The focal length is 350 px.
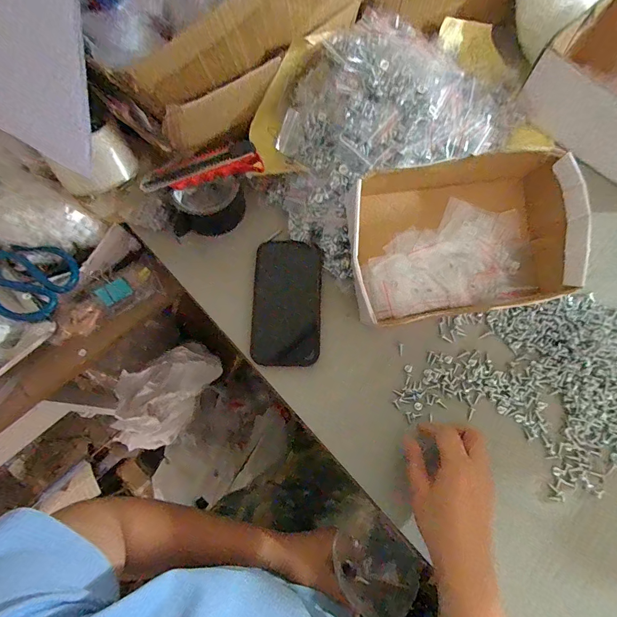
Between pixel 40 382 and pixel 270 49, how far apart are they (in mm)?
528

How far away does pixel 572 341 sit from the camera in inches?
15.37

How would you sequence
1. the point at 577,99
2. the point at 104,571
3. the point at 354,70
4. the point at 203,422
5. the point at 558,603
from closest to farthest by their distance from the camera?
the point at 104,571, the point at 558,603, the point at 354,70, the point at 577,99, the point at 203,422

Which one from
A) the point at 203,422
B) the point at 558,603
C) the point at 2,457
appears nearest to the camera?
the point at 558,603

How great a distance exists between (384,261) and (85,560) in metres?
0.40

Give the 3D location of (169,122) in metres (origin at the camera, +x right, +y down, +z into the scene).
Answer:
(-0.157, -0.208, 0.417)

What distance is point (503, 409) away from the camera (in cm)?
38.1

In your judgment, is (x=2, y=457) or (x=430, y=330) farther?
(x=2, y=457)

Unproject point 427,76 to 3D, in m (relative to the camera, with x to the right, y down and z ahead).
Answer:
(0.139, -0.264, 0.420)

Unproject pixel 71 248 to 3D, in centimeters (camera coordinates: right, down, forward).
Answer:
(-32.6, -8.0, 49.7)

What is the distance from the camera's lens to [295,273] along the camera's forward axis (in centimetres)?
44.6

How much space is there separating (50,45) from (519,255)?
65.3cm

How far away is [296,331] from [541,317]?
0.30m

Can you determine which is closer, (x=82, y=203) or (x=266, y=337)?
(x=266, y=337)

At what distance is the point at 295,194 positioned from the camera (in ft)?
1.58

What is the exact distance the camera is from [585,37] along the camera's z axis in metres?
0.55

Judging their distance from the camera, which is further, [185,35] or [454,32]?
[454,32]

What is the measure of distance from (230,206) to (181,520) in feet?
1.34

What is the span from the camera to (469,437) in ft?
1.06

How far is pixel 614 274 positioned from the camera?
44.8 cm

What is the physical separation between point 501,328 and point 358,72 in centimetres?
34.6

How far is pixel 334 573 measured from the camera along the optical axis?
0.38 meters

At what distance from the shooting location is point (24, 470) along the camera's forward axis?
0.84 m
